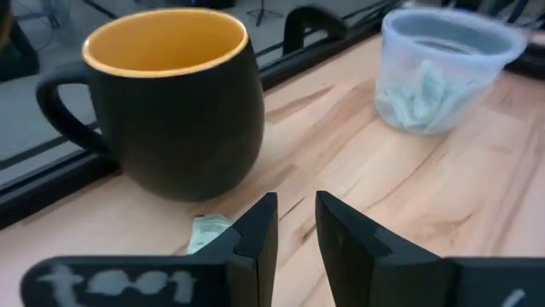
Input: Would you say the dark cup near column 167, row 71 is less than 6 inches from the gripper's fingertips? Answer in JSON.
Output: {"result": true}
